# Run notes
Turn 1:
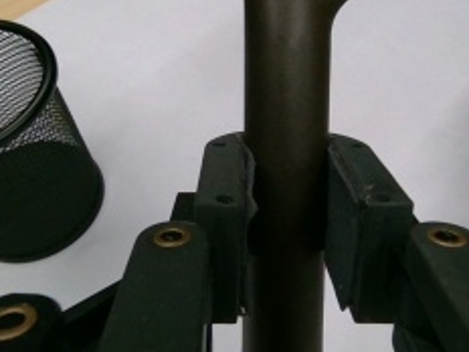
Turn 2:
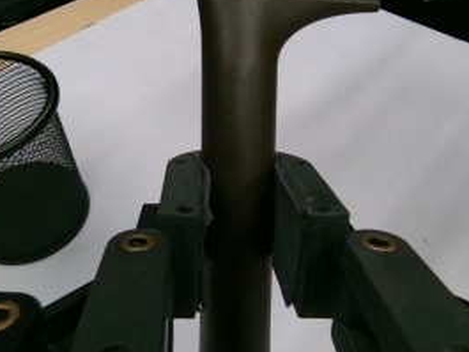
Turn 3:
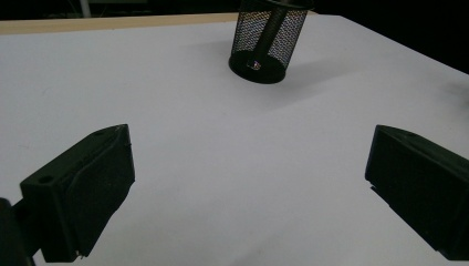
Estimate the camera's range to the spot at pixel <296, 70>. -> 36.5 cm
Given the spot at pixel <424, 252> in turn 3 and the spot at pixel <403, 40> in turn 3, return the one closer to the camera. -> the spot at pixel <424, 252> in turn 3
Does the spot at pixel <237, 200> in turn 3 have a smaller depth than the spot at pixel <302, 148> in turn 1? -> no
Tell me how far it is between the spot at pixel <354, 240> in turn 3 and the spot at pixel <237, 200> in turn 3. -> 9.3 cm
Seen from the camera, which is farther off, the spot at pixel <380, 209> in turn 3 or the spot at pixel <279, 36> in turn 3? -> the spot at pixel <279, 36> in turn 3
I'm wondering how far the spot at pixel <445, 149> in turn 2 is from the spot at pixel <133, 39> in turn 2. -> 31.4 cm
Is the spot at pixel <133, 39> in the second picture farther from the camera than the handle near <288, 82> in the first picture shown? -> yes
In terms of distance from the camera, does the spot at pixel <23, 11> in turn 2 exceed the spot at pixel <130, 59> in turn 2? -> yes
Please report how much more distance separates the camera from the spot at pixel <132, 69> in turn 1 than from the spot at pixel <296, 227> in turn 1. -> 24.8 cm
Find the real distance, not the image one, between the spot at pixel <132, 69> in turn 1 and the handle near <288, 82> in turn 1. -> 27.9 cm
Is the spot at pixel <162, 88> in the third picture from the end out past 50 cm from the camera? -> no
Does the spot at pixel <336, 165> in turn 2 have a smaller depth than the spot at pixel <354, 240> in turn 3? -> no
